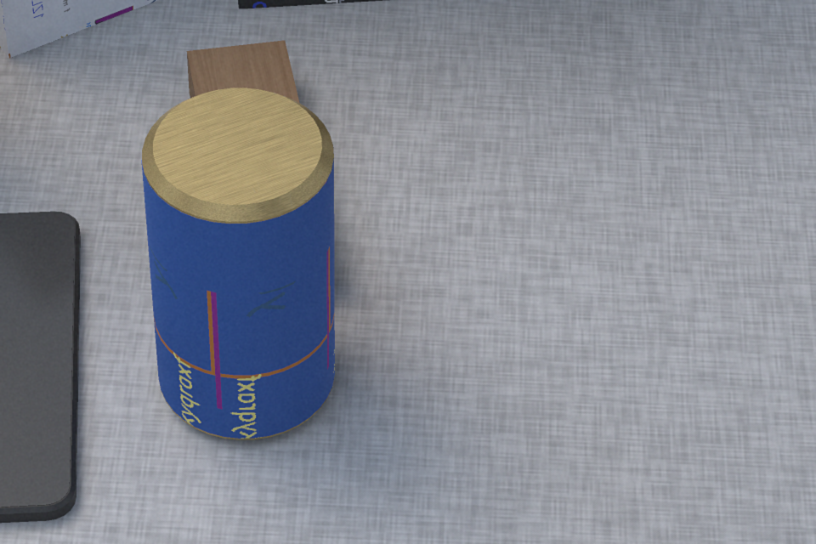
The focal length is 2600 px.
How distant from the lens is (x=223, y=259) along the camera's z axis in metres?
0.89

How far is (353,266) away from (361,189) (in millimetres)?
43

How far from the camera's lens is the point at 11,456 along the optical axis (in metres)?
0.94

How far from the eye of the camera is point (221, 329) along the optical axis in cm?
91.1

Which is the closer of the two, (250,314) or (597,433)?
(250,314)

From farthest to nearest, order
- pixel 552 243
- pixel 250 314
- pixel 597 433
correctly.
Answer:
1. pixel 552 243
2. pixel 597 433
3. pixel 250 314

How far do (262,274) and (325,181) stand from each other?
1.53 inches

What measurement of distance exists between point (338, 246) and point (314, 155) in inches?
5.64

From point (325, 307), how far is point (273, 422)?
5.1cm

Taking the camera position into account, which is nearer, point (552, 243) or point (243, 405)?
point (243, 405)

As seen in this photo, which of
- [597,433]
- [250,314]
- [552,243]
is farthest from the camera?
[552,243]

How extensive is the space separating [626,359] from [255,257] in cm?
17.6

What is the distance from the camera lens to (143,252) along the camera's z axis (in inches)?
40.32

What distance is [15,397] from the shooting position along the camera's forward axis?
961mm

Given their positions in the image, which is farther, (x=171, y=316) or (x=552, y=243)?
(x=552, y=243)

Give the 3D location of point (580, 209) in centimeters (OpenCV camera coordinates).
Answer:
(7.0, -2.5, 104.5)

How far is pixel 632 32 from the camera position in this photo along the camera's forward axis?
1120 millimetres

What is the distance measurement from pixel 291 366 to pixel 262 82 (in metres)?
0.17

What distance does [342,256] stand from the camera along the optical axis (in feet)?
3.36

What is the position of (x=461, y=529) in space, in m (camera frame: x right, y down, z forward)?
(0.019, 0.092, 0.932)

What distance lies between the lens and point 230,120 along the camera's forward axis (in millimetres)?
900

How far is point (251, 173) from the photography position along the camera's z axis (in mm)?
882

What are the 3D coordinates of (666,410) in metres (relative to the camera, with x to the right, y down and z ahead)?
(0.097, 0.052, 0.973)
